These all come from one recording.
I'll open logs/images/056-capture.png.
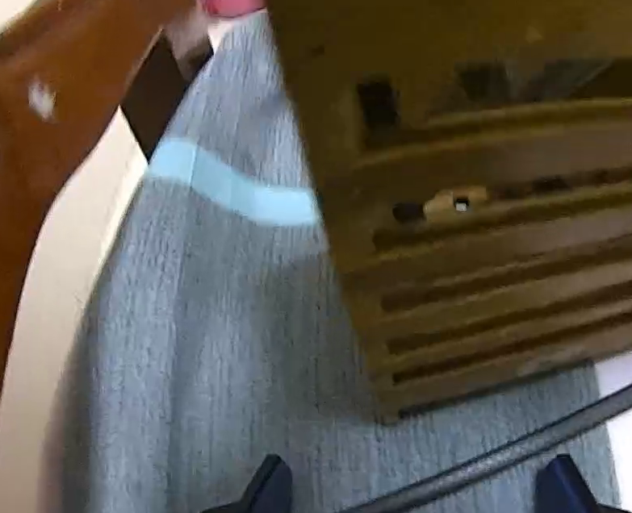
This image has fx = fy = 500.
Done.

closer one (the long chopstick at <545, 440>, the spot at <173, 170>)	the long chopstick at <545, 440>
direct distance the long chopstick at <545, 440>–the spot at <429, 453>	3 cm
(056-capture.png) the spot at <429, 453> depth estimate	11 cm
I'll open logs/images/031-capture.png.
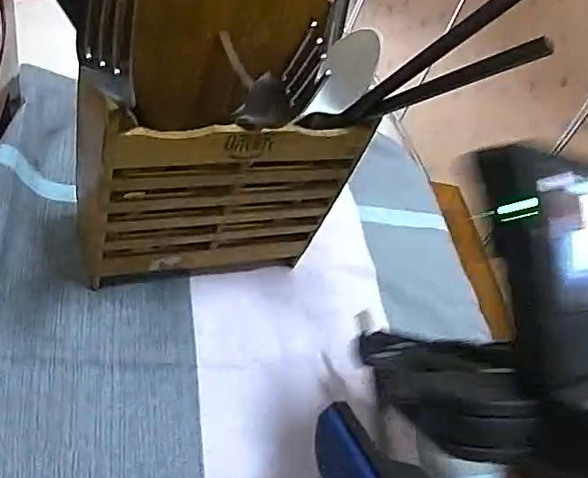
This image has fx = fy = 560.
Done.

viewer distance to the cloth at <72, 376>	26 cm
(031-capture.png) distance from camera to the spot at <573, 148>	80 cm
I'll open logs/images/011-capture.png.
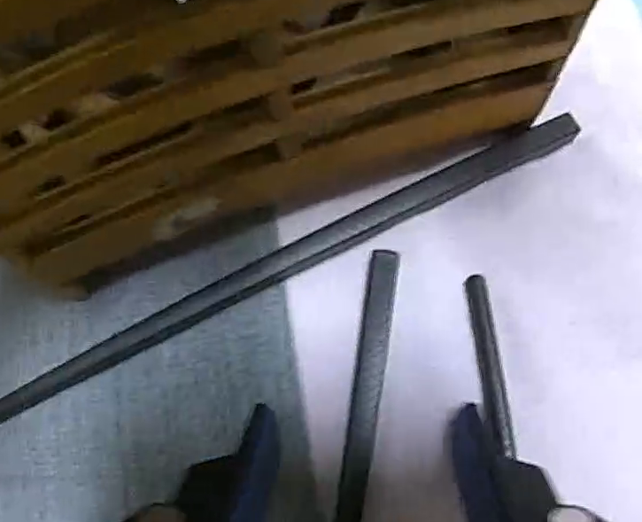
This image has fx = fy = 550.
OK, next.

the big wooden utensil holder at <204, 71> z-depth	8 cm
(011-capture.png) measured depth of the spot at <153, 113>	9 cm
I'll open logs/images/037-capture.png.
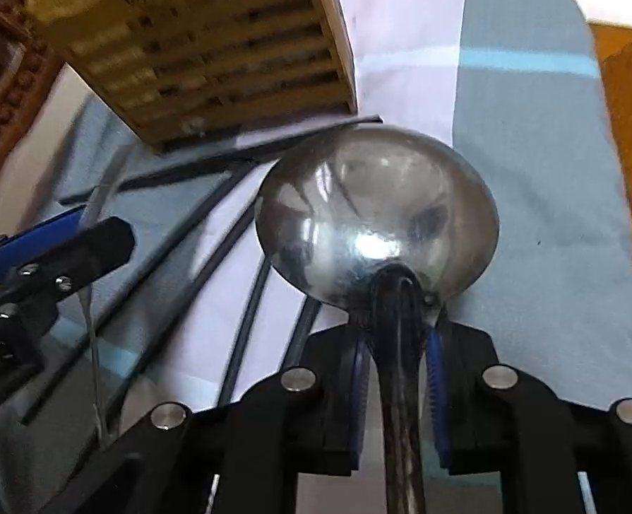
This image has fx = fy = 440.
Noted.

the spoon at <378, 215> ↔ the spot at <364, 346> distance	4 cm
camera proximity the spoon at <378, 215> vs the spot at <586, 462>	the spot at <586, 462>
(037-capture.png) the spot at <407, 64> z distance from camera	23 cm
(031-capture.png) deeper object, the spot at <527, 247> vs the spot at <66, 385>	the spot at <66, 385>
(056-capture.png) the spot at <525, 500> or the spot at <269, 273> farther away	the spot at <269, 273>
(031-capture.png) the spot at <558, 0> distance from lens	81 cm
